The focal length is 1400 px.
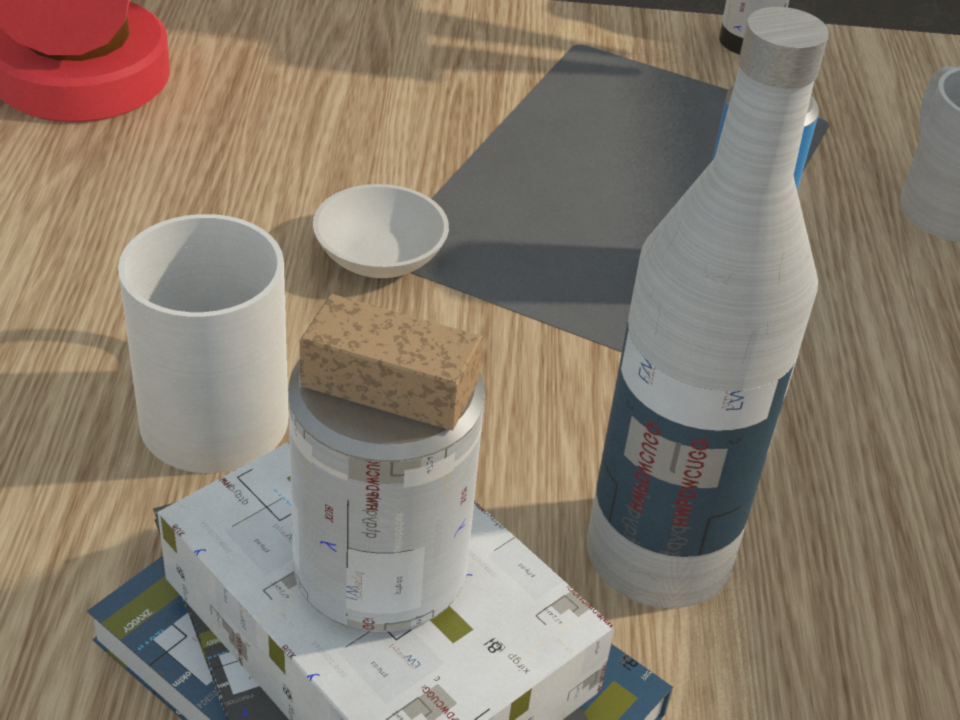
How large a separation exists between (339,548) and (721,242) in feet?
0.634

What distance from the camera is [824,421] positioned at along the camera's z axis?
0.801 meters

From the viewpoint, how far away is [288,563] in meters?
0.597

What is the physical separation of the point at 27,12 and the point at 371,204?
10.27 inches

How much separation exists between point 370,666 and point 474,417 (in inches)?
4.66

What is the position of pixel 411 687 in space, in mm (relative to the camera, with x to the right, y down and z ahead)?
(-27, 130, 556)

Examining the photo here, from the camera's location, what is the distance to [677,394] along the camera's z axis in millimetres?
601

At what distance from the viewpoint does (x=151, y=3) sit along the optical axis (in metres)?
1.093

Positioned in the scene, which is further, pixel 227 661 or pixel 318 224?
pixel 318 224

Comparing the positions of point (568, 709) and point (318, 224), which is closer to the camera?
point (568, 709)

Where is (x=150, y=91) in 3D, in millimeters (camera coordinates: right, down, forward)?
(-231, -188, 983)

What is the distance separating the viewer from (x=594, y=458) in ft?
2.515

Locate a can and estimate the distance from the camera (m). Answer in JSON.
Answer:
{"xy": [379, 508], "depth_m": 0.518}

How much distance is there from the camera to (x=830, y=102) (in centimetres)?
105.7

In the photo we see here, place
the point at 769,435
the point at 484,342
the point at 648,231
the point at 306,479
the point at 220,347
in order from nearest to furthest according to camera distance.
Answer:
the point at 306,479, the point at 769,435, the point at 220,347, the point at 484,342, the point at 648,231

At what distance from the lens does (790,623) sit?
693 millimetres

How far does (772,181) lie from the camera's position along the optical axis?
0.548 metres

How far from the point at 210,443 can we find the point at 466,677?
226 mm
